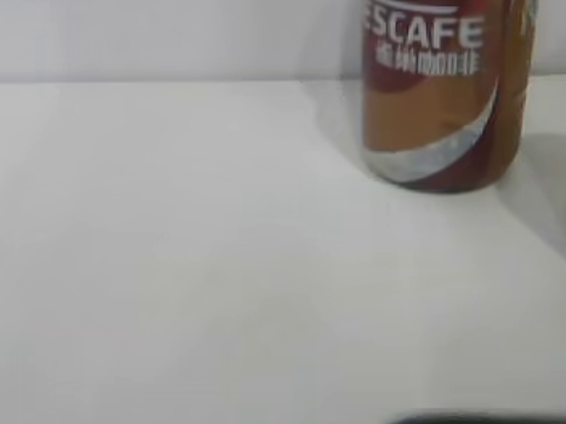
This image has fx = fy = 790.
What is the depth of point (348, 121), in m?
0.32
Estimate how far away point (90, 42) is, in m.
0.34
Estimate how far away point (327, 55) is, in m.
0.35
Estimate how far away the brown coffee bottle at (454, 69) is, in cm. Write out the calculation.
Physical size ~ 5.3 cm
Edge pixels: (364, 69), (528, 69)
Apparent size = 528 - 364 = 164 px
Distance = focal length * physical size / apparent size = 790 * 5.3 / 164 = 25.5 cm
